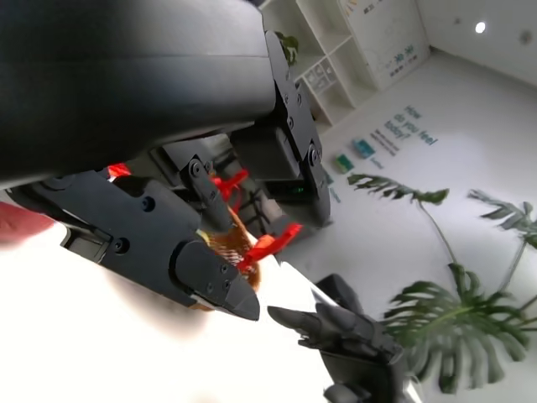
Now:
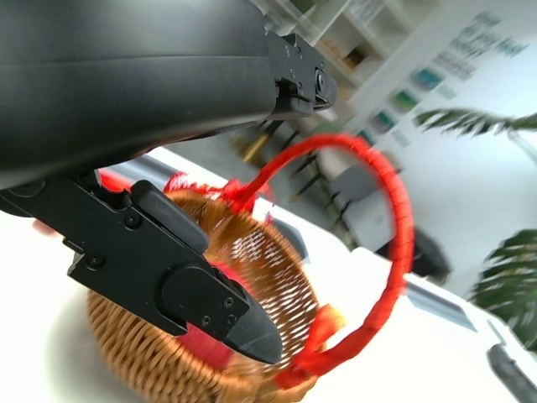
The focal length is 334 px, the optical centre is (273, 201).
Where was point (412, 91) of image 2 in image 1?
[350, 156]
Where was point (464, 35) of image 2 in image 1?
[396, 120]
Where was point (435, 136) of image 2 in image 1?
[363, 195]
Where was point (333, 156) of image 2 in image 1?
[273, 201]
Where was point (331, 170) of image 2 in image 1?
[271, 212]
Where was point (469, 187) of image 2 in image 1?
[386, 246]
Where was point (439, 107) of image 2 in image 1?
[370, 174]
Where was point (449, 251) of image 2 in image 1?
[363, 300]
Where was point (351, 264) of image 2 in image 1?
[279, 270]
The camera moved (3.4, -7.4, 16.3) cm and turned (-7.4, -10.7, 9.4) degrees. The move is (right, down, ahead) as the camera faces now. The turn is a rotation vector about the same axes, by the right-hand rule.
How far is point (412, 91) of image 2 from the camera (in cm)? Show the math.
Same point in image 1: (350, 156)
Lens distortion: small
With the camera's turn undone = (350, 156) rotated by (7.4, 10.7, -9.4) degrees = (410, 88)
Parallax in y = 88 - 91 = -3 px, too small to triangulate
Depth ≈ 321.1 cm
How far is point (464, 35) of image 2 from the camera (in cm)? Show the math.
Same point in image 1: (396, 120)
Lens distortion: small
With the camera's turn undone = (396, 120) rotated by (7.4, 10.7, -9.4) degrees = (459, 35)
Parallax in x = 459 - 464 = -5 px, too small to triangulate
Depth ≈ 296.0 cm
